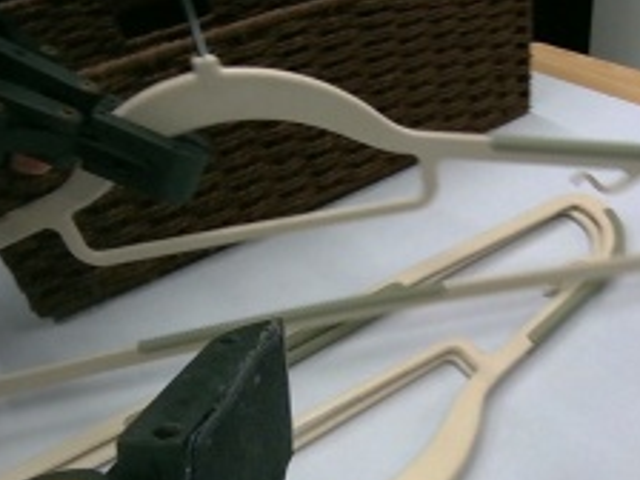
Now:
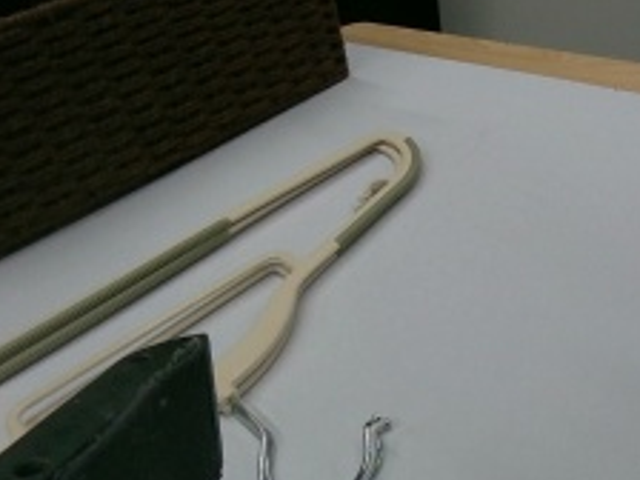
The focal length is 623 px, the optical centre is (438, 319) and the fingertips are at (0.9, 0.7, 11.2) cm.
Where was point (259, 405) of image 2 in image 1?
out of view
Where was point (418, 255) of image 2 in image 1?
[626, 372]
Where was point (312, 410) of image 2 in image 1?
out of view
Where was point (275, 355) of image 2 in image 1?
out of view
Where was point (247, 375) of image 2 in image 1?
out of view
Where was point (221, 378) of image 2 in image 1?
out of view
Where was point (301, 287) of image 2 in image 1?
[487, 392]
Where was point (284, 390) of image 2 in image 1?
out of view
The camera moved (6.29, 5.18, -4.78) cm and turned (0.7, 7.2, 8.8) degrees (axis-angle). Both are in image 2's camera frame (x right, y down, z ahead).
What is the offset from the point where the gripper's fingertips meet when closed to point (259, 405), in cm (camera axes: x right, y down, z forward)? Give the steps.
Same point in image 1: out of view, so can't triangulate
Depth by eye ~ 27.4 cm
Right of the camera = (x - centre x) * depth / focal length = (259 - 438) * 27.4 / 623 = -7.9 cm
Down from the camera = (y - centre y) * depth / focal length = (405 - 319) * 27.4 / 623 = 3.8 cm
From the fingertips = (right, down, depth) - fingertips = (-7.9, 3.8, 27.4) - (0.9, 0.7, 11.2) = (-8.8, 3.1, 16.2) cm
Would the fingertips close on that exact spot? no
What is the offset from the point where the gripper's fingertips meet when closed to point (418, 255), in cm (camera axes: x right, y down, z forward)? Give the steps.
Same point in image 1: (626, 372)
Lens distortion: small
With the camera's turn undone = (626, 372) rotated by (-0.7, -7.2, -8.8) degrees = (550, 355)
Shift in x = 550 - 418 = 132 px
Pixels from centre = 550 - 438 = 112 px
Depth = (focal length * move right - pixels from centre * move ahead) / shift = (623 * 6.29 - 112 * (-4.78)) / 132 = (3918.67 - (-535.36)) / 132 = 4454.03 / 132 = 33.7 cm
Right of the camera = (x - centre x) * depth / focal length = (418 - 438) * 33.7 / 623 = -1.1 cm
Down from the camera = (y - centre y) * depth / focal length = (255 - 319) * 33.7 / 623 = -3.5 cm
From the fingertips = (right, down, depth) - fingertips = (-1.1, -3.5, 33.7) - (0.9, 0.7, 11.2) = (-2.0, -4.2, 22.5) cm
Would the fingertips close on that exact spot? no
